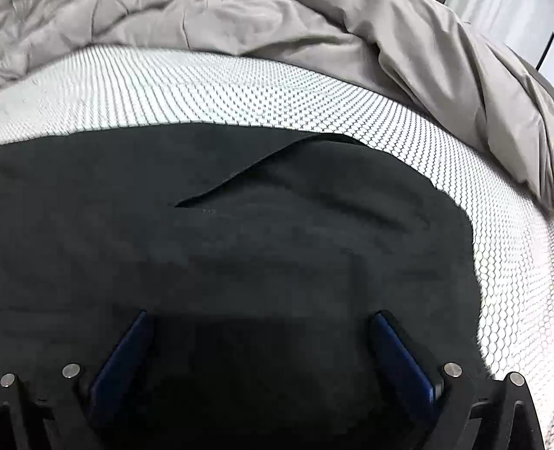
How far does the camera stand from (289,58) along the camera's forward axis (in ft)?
1.053

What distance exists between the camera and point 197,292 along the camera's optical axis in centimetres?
11.9

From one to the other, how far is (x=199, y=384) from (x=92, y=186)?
135 mm

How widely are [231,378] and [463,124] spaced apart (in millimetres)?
428

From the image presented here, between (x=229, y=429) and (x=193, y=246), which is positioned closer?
(x=229, y=429)

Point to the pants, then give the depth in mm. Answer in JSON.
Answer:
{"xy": [207, 246], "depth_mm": 132}

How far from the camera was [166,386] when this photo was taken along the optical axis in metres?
0.092

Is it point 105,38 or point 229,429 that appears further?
point 105,38

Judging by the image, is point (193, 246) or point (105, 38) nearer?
point (193, 246)

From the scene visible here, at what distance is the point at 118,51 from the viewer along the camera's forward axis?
0.982 ft

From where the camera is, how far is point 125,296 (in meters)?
0.110

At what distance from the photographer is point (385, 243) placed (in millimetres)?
157

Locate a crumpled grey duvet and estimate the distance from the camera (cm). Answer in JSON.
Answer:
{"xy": [250, 17], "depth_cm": 29.3}

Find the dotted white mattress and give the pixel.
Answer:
(207,86)

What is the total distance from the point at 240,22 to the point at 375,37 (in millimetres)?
195

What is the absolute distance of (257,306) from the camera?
0.393ft

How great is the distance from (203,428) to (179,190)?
13.0 centimetres

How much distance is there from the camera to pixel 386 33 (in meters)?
0.289

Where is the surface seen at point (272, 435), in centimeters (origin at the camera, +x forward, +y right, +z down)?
(8.5, 0.0, 8.8)

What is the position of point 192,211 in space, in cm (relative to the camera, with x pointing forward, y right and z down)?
(14.3, -4.7, -0.8)
